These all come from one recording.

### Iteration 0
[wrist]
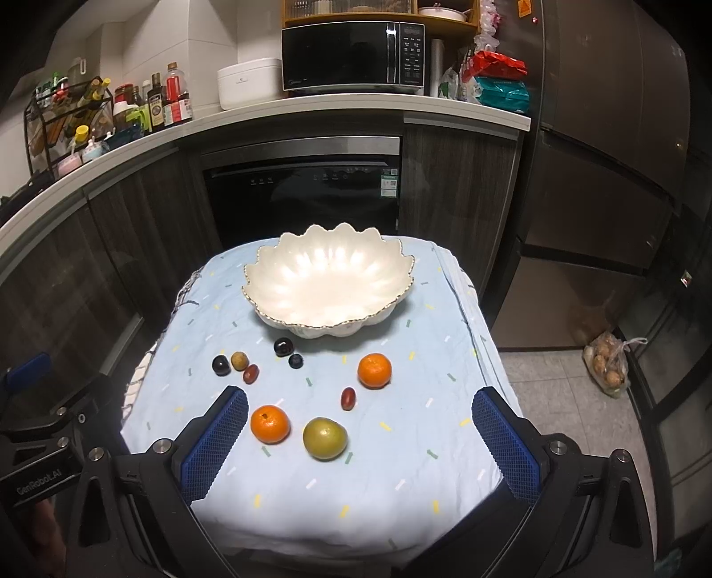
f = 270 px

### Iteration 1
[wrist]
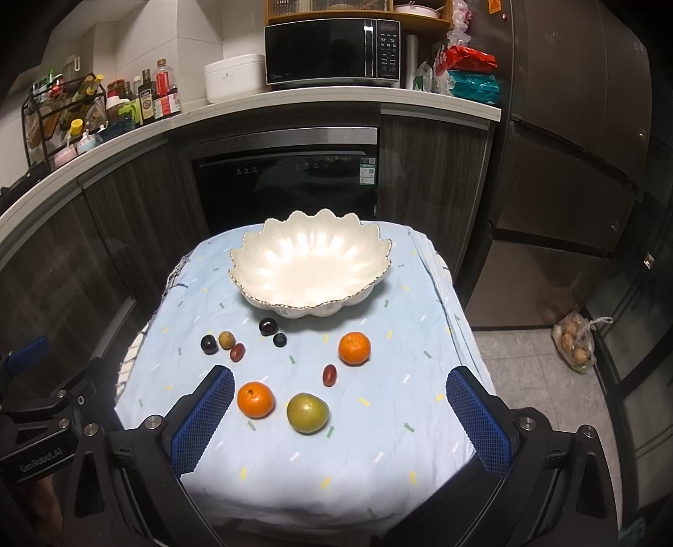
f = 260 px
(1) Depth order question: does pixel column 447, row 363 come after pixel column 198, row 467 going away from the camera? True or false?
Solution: True
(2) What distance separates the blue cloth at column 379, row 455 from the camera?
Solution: Roughly 249 mm from the viewpoint.
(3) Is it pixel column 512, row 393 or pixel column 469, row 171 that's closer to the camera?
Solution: Pixel column 469, row 171 is closer.
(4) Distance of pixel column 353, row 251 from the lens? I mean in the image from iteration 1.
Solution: Maybe 511 mm.
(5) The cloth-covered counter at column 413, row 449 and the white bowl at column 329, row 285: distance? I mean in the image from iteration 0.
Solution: I get 319 mm.
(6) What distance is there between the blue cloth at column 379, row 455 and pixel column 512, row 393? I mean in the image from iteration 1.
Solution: Approximately 801 mm.
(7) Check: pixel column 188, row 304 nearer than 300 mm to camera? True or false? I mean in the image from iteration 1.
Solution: False
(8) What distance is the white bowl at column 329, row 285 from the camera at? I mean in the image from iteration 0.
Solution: Around 495 mm.
